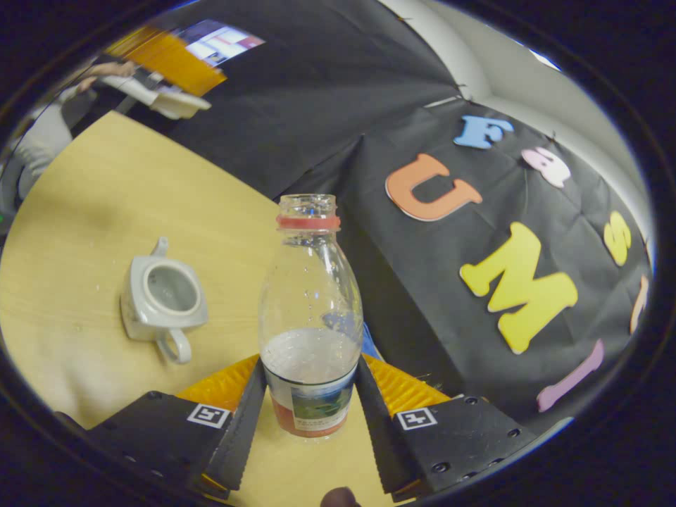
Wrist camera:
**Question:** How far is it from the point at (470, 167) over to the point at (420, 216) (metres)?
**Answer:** 0.320

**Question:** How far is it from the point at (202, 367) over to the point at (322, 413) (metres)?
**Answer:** 0.121

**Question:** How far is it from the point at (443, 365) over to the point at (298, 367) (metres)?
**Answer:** 0.637

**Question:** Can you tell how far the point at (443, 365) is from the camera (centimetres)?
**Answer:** 55.3

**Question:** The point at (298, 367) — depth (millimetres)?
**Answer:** 98

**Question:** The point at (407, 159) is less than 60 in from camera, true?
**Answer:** Yes

